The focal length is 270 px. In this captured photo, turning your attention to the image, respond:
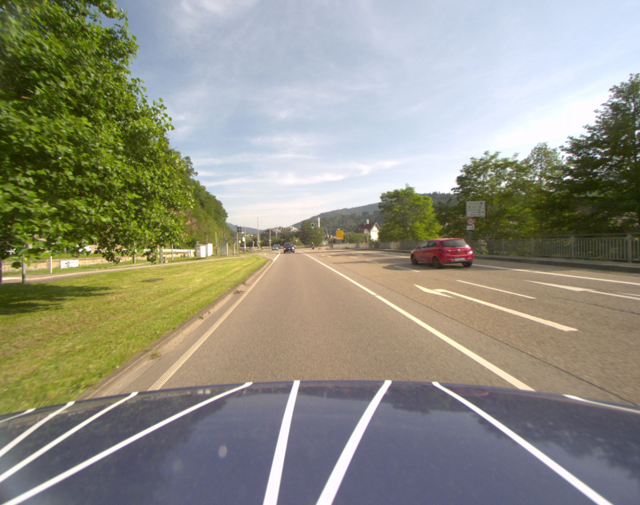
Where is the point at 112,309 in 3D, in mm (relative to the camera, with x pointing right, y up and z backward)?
(-5809, -1589, -7070)

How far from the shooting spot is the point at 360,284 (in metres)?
10.5

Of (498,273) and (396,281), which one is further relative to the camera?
(498,273)

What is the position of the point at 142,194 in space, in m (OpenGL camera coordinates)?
(-4.59, 1.50, -6.54)

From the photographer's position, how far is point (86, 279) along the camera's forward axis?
40.9 feet

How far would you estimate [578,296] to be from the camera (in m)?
7.58

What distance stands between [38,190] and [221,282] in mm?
7860

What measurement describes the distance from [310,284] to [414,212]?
124ft

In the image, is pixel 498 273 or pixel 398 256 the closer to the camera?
pixel 498 273

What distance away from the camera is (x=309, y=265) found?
2007cm

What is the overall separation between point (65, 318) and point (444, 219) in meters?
31.2

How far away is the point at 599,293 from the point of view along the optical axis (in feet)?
25.7

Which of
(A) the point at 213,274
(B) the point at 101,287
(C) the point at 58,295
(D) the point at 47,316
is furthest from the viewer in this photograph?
(A) the point at 213,274

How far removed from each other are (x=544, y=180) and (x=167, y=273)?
1207 inches

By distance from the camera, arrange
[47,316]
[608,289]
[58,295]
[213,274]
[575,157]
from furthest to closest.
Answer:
[575,157], [213,274], [58,295], [608,289], [47,316]

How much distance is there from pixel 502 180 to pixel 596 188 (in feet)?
38.7

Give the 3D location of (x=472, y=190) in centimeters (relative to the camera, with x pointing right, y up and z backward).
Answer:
(1592, 653, -2992)

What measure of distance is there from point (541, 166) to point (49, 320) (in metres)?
32.5

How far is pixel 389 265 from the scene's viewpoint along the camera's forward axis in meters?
17.5

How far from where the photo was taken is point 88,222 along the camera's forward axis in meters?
4.83

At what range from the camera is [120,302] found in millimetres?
7965

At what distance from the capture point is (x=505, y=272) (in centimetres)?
1250

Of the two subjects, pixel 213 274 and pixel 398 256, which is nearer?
pixel 213 274
